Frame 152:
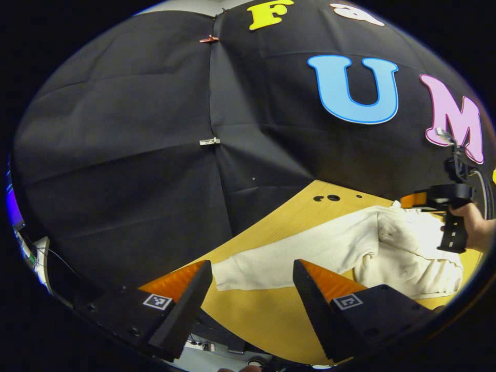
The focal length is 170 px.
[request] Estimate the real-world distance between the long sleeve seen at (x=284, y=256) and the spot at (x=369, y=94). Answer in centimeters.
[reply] Approximately 62.8 centimetres
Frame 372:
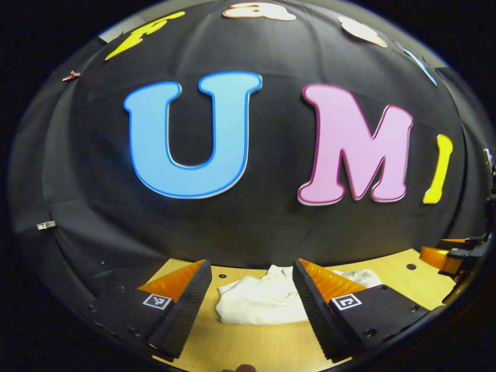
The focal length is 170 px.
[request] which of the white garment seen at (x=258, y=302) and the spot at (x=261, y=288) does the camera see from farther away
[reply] The spot at (x=261, y=288)
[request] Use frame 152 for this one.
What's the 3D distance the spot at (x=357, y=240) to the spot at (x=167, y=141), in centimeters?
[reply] Approximately 76.4 centimetres
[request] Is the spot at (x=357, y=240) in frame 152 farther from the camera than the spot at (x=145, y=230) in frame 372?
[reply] No
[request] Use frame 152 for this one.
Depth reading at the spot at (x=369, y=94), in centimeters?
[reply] Approximately 35.5 centimetres
